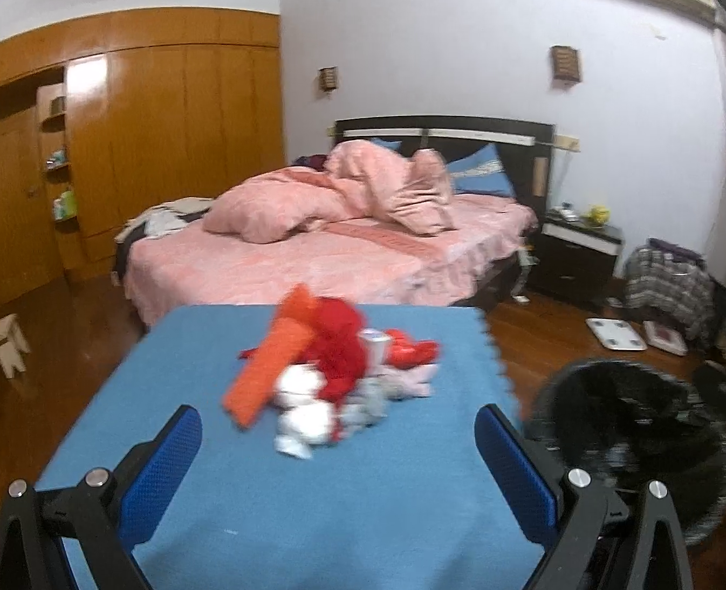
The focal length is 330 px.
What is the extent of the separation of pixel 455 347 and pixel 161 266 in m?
1.013

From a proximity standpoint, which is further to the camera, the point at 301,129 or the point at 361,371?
the point at 301,129

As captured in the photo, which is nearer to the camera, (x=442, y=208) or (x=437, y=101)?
(x=442, y=208)

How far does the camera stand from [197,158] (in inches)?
109.38

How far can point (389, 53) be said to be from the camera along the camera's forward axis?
2.278 metres

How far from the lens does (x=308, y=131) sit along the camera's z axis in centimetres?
321.0

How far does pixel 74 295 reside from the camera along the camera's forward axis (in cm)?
199.9

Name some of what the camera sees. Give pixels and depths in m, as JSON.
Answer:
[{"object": "blue worktop", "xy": [316, 530], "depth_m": 0.230}]

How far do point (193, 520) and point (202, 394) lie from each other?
188 mm

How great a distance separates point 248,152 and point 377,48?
1741 mm

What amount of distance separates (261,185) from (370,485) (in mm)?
1182

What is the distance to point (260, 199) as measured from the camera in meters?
1.112

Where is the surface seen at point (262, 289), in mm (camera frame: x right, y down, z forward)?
(-243, -16, 785)

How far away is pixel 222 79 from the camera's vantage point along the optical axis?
2646mm

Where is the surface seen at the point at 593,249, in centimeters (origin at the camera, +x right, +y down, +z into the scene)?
(128.6, -27.3, 151.6)

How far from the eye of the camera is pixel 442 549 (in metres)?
0.213

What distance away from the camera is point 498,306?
1.693 metres

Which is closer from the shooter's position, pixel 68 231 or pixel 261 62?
pixel 68 231
